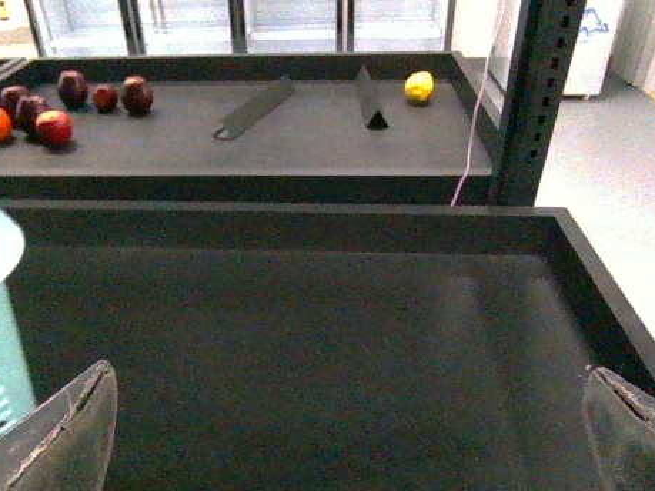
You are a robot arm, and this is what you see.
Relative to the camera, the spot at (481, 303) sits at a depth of 30 inches.
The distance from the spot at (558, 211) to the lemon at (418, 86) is 26 inches.
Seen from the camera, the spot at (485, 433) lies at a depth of 23 inches.
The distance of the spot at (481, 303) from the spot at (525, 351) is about 4 inches.
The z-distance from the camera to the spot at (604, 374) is 4 inches.
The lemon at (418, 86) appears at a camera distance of 55 inches.
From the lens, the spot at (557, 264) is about 32 inches away.
